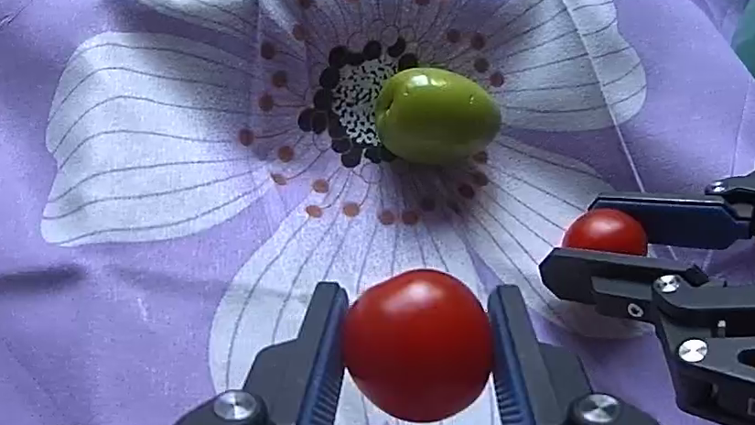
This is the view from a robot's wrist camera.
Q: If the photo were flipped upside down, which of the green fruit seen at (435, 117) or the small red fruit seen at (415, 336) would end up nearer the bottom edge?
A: The green fruit.
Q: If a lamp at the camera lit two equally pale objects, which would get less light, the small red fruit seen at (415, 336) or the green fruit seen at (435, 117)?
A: The green fruit.
